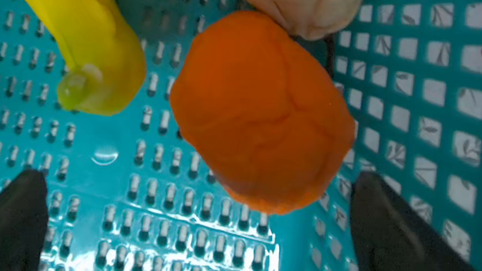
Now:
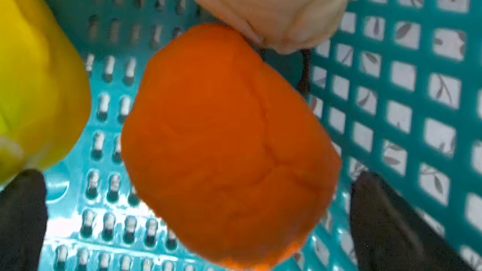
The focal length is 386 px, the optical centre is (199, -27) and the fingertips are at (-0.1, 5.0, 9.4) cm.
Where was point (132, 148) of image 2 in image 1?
[180, 96]
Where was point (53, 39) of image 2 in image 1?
[117, 18]
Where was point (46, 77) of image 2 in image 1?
[113, 41]
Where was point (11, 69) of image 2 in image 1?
[85, 35]
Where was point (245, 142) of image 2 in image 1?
[271, 88]
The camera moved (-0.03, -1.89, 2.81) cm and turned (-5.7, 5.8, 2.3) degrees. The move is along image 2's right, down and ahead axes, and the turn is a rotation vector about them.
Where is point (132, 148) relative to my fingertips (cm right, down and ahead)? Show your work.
Same point in image 1: (180, 96)
Lens distortion: small
Corrected for the turn = (180, 96) rotated by (5.7, -5.8, -2.3) degrees = (146, 57)
Shift in y = 57 − 148 = -91 px
Pixels from centre = 57 − (-27) = 84 px
Depth = (focal length × move down − pixels from centre × move ahead) ÷ shift = (386 × (-1.89) − 84 × 2.81) ÷ (-91) = (-729.54 − 236.04) ÷ (-91) = -965.58 ÷ (-91) = 10.6 cm
Right of the camera ≈ -1.9 cm
Down from the camera ≈ 4.5 cm
Offset = (right, down, depth) − fingertips = (-1.9, 4.5, 10.6) − (-0.1, 5.0, 9.4) = (-1.8, -0.5, 1.2) cm
Between the fingers? maybe
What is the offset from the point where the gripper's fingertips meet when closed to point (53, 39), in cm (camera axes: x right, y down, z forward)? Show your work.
Same point in image 1: (117, 18)
Lens distortion: small
Corrected for the turn = (117, 18) rotated by (5.7, -5.8, -2.3) degrees = (77, -16)
Shift in y = -16 − 39 = -55 px
Pixels from centre = -16 − (-27) = 11 px
Depth = (focal length × move down − pixels from centre × move ahead) ÷ shift = (386 × (-1.89) − 11 × 2.81) ÷ (-55) = (-729.54 − 30.91) ÷ (-55) = -760.45 ÷ (-55) = 13.8 cm
Right of the camera ≈ -5.2 cm
Down from the camera ≈ 2.2 cm
Offset = (right, down, depth) − fingertips = (-5.2, 2.2, 13.8) − (-0.1, 5.0, 9.4) = (-5.1, -2.8, 4.4) cm
Between the fingers? no
